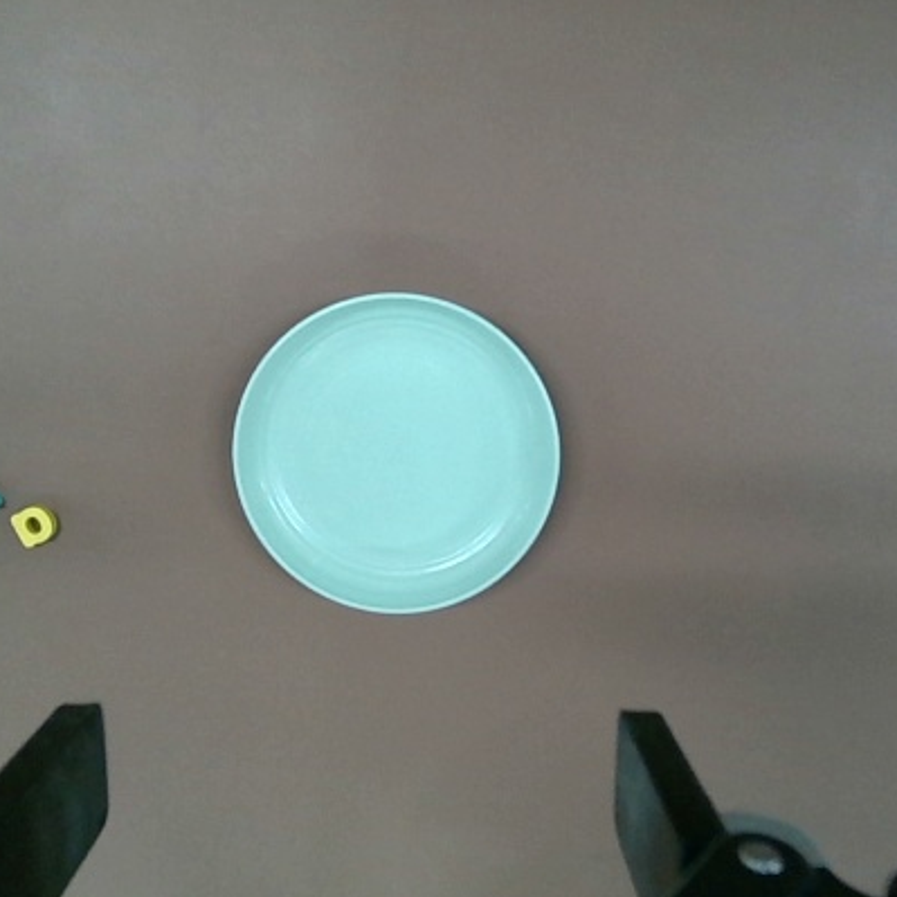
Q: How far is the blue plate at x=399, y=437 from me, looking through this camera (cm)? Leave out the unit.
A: 54.8
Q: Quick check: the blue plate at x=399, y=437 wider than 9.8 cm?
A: yes
